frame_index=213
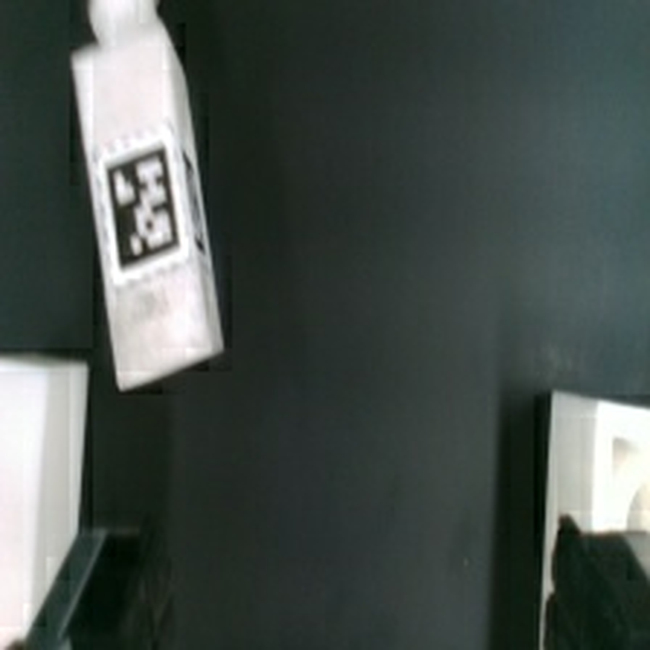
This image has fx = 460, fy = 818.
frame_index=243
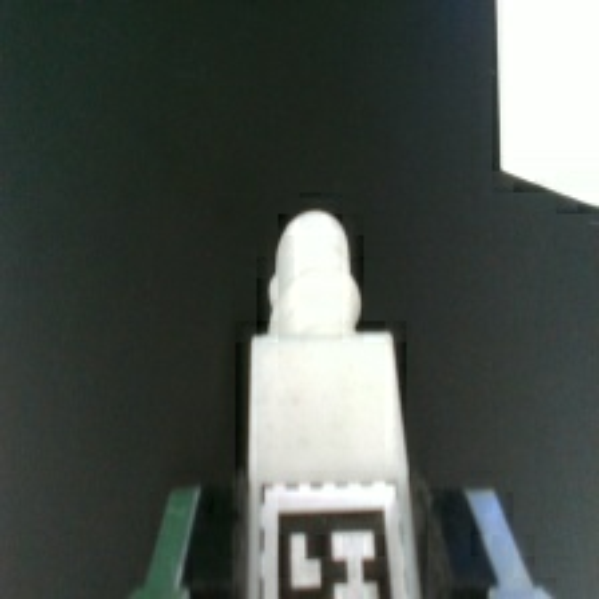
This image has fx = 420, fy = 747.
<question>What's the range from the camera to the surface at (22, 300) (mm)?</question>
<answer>126 millimeters</answer>
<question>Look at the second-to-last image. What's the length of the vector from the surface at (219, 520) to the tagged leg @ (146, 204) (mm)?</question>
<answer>74 millimeters</answer>
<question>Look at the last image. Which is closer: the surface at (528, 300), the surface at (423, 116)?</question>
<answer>the surface at (528, 300)</answer>
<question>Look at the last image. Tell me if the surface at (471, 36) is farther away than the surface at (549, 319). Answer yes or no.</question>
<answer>yes</answer>
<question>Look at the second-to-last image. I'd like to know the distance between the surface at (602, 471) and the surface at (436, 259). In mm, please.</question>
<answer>75 millimeters</answer>
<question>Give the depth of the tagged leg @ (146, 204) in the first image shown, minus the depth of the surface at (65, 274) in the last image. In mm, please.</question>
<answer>22 millimeters</answer>
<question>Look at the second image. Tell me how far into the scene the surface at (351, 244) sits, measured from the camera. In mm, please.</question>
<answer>138 millimeters</answer>
